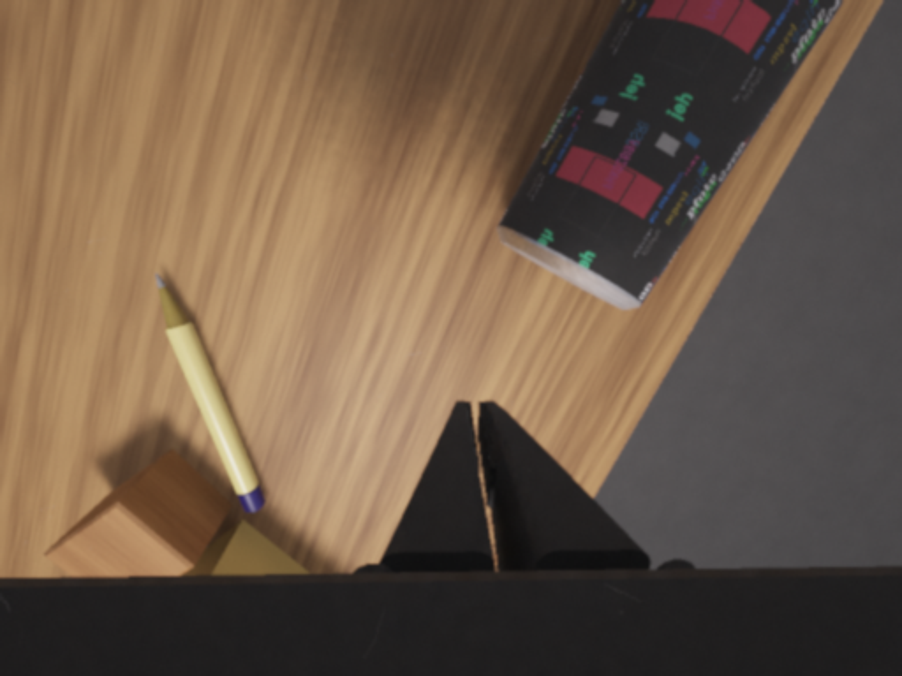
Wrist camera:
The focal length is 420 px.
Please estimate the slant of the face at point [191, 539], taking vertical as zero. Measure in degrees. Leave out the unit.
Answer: 0
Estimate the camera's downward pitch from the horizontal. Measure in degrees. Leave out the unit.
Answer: 72
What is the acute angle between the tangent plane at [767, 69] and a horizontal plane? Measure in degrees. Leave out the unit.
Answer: 20
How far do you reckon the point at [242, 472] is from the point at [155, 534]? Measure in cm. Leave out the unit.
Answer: 4.2
